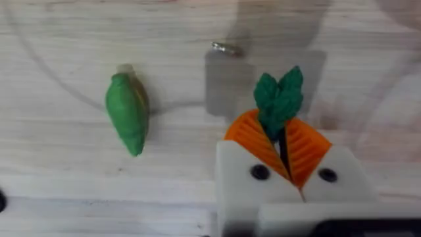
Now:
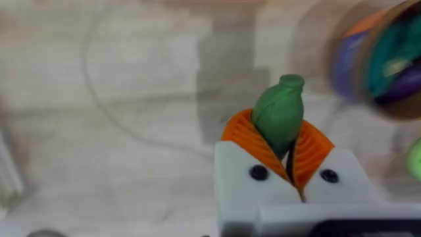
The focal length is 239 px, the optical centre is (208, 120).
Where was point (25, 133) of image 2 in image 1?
out of view
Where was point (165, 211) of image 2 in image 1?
[119, 163]
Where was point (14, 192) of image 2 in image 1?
out of view
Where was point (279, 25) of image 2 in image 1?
out of view
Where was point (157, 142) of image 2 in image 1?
[103, 59]
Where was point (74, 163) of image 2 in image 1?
out of view
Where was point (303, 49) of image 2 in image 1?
out of view
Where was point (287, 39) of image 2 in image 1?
out of view
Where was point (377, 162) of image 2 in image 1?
out of view
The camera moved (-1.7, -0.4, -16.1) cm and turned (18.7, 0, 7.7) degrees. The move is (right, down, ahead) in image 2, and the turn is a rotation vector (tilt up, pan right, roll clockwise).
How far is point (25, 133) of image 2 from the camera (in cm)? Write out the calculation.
Match in image 1: out of view, so can't triangulate
Depth ≈ 38.3 cm
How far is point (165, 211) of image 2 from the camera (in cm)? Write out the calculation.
Match in image 1: (119, 163)
Lens distortion: small
With the camera's turn undone = (119, 163) rotated by (-18.7, 0, -7.7) degrees = (120, 266)
Shift in y = 266 − 211 = 55 px
Pixels from centre = 266 − 120 = 146 px
Depth = (focal length × move down − pixels from centre × move ahead) ÷ shift = (239 × (-0.4) − 146 × (-16.1)) ÷ 55 = (-95.6 − (-2350.6)) ÷ 55 = 2255 ÷ 55 = 41.0 cm
